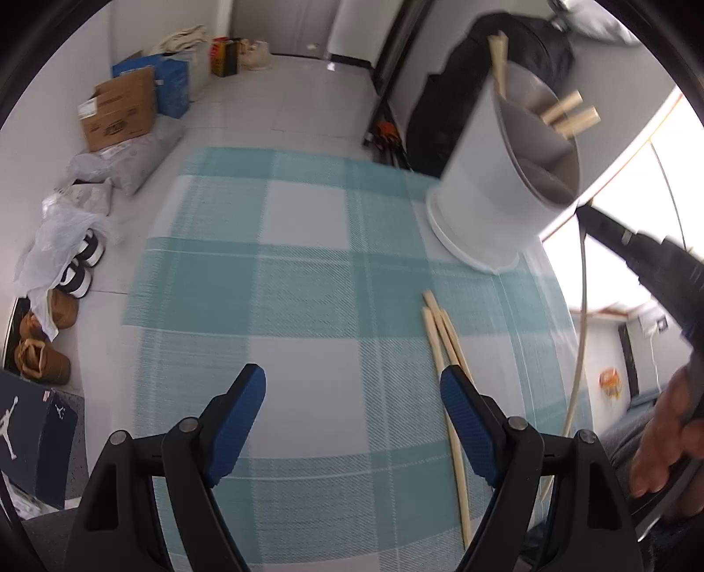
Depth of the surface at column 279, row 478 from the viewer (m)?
roughly 0.125 m
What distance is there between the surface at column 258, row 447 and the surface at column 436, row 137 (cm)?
roughly 53.3 cm
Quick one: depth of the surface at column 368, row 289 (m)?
roughly 0.197 m
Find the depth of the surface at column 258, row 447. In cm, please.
roughly 13.0 cm
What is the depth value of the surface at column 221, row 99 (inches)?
roughly 37.4 in
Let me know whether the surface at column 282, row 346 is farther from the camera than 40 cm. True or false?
false
